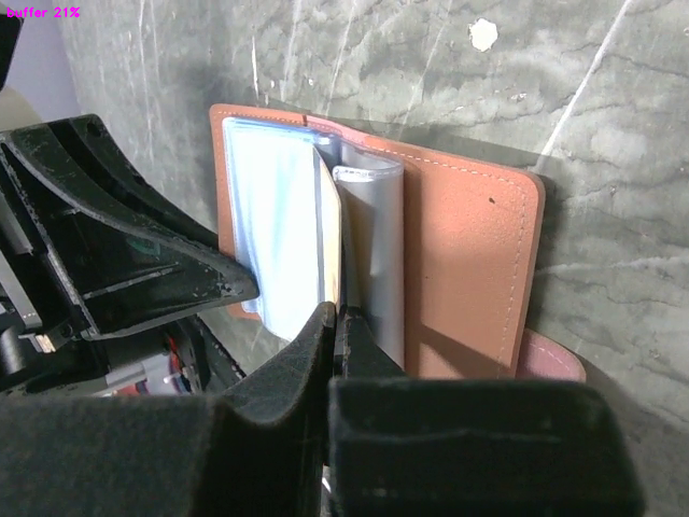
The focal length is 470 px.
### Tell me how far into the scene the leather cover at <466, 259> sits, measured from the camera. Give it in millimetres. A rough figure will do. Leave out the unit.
122

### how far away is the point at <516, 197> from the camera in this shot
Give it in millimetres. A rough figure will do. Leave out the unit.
105

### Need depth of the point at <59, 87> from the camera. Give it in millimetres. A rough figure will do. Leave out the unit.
585

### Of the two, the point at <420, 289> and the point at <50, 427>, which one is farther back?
point at <420, 289>

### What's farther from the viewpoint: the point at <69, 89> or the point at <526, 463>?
point at <69, 89>

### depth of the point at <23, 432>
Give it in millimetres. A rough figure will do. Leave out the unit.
33

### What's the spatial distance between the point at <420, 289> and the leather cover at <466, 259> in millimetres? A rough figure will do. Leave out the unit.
23

